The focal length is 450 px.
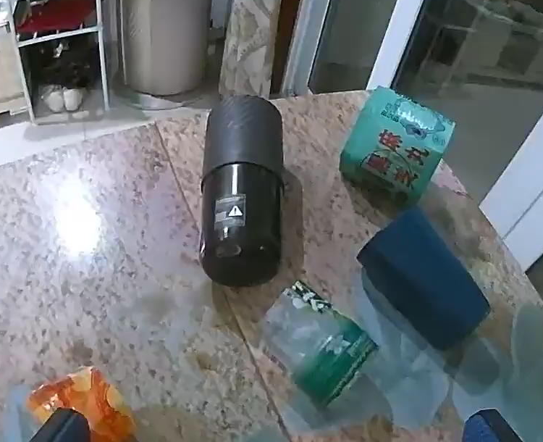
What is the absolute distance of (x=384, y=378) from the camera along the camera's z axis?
1.149 ft

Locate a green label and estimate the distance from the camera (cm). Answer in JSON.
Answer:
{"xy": [322, 345], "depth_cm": 29.7}

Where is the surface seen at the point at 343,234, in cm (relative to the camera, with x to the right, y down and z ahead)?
(7.2, 1.3, 44.0)

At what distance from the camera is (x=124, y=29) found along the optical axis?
1509 mm

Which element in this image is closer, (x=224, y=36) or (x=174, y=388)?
(x=174, y=388)

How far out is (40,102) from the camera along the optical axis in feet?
5.16

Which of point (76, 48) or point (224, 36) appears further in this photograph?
point (224, 36)

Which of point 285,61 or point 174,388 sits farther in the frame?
point 285,61

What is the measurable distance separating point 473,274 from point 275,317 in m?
0.25

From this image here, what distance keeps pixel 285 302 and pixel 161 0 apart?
4.634 feet

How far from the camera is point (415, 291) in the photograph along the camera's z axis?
357 millimetres

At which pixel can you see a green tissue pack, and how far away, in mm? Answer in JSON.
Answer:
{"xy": [398, 146], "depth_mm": 415}

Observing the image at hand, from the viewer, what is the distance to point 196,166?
1.538 ft

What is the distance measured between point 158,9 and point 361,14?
78.0 centimetres

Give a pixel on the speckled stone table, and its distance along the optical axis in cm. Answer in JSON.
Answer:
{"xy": [61, 269], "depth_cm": 37.0}

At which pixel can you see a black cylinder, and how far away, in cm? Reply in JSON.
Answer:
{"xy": [240, 193], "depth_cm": 36.0}

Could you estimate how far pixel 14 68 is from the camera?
54.60 inches

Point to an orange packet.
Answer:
(83,410)

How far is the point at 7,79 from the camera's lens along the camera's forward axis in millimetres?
1410

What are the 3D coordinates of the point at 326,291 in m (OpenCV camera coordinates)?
(0.049, 0.063, 0.395)

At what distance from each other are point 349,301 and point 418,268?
7.3 cm

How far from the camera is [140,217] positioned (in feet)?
1.37

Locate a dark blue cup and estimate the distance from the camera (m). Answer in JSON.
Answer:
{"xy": [427, 277], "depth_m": 0.353}
